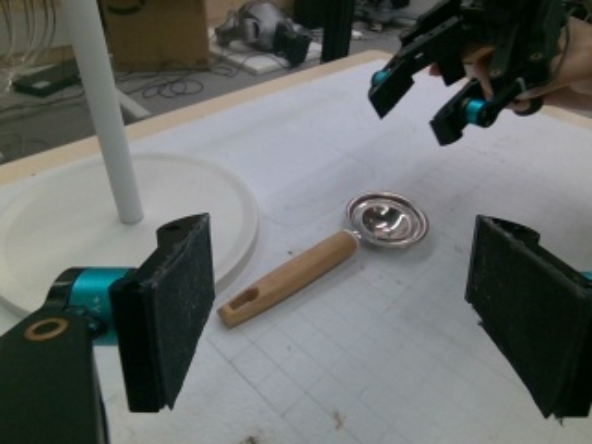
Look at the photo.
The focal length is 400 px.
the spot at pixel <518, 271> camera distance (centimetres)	8.2
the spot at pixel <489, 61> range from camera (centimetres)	30.5
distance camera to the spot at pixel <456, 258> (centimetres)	33.7
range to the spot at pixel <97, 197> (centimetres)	35.2
